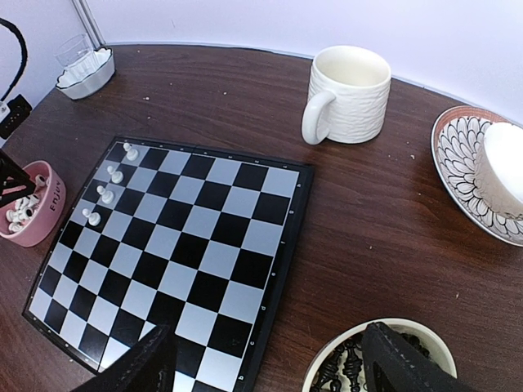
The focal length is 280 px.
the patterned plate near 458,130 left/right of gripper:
right
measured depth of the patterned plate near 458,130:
30.4 centimeters
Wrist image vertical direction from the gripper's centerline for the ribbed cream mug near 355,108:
up
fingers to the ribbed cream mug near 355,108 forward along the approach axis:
23.1 centimeters
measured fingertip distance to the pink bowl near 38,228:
35.8 centimeters
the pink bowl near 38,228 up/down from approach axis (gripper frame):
down by 6.8 centimeters
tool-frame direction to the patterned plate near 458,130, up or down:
up
